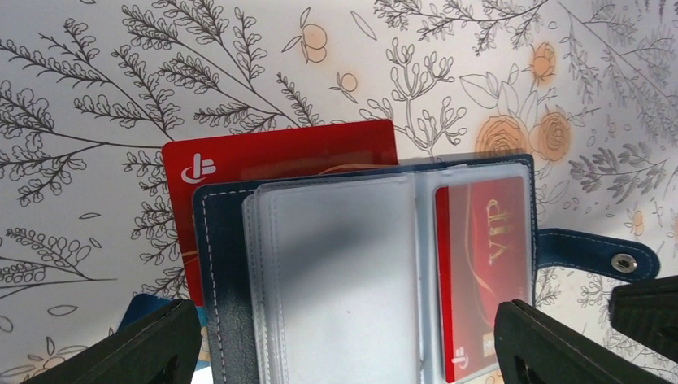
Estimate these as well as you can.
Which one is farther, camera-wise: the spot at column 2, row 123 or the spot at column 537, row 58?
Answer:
That would be the spot at column 537, row 58.
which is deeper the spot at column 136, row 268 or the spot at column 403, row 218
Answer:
I think the spot at column 403, row 218.
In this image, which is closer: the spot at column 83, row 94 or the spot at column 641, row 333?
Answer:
The spot at column 83, row 94, by the look of it.
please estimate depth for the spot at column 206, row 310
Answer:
It's about 4.4 inches away.
